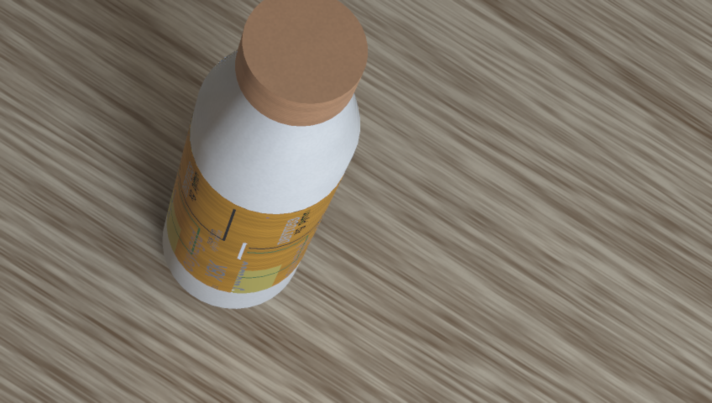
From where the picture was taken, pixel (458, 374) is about 0.516 m away.
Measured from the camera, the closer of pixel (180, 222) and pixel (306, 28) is pixel (306, 28).
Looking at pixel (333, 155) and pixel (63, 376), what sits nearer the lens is pixel (333, 155).
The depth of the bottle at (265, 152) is 0.412 m.
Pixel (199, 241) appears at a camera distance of 0.470 m.
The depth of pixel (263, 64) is 0.390 m.
